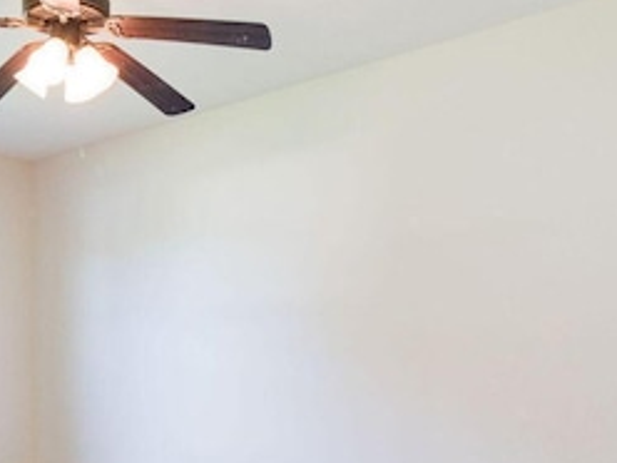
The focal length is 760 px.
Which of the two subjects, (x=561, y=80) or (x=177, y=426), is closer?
(x=561, y=80)

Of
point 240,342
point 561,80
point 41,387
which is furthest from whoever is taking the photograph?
point 41,387

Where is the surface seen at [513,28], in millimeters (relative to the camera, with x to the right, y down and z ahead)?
(797, -805, 3573)

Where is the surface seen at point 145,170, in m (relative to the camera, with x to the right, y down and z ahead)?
(-1.01, -0.37, 4.67)

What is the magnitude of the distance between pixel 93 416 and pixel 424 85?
9.19ft

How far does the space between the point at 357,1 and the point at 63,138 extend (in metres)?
2.30

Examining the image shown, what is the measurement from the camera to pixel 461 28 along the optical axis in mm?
3579

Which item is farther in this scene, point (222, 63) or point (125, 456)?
point (125, 456)

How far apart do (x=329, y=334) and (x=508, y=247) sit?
0.92 metres

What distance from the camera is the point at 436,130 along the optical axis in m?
3.70

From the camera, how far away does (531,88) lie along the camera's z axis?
3.51 meters

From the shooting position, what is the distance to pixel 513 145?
3531mm

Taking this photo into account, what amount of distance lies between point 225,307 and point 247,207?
559 millimetres

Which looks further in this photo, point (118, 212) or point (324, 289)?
point (118, 212)

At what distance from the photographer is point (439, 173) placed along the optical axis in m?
3.67

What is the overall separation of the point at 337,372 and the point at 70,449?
84.0 inches

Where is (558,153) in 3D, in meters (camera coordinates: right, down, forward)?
(0.96, -0.28, 3.43)

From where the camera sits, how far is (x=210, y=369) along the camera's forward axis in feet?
14.0

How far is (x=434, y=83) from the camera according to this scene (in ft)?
12.2

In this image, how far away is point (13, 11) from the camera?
2969mm

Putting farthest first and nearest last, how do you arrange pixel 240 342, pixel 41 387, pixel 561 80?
pixel 41 387 > pixel 240 342 > pixel 561 80

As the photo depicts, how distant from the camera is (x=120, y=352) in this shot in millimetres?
4649

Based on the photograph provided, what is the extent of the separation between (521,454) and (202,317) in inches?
72.2
